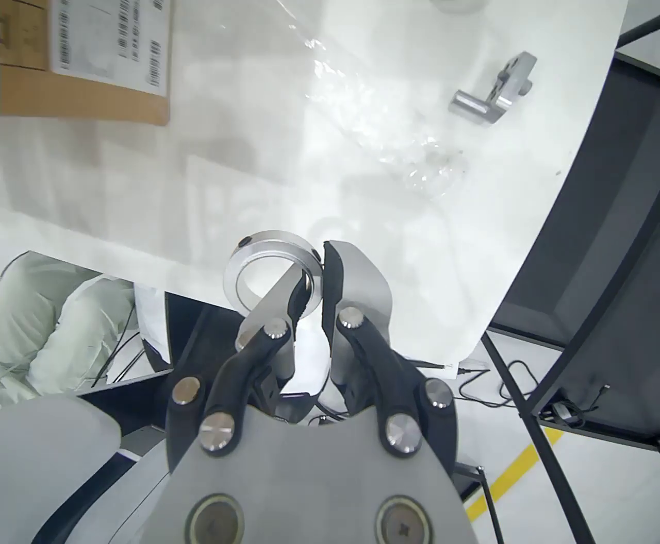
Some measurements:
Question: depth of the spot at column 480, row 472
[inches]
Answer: Roughly 41.0 inches from the viewpoint.

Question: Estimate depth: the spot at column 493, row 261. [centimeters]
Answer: It's roughly 21.0 centimeters from the lens.

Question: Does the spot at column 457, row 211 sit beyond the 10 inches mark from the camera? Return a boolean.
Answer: False

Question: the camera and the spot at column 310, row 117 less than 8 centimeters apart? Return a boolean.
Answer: False

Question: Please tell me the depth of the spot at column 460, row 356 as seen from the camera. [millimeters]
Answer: Maybe 254 millimeters.

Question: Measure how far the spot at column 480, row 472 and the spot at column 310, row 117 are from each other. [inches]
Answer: Somewhere around 61.9 inches.

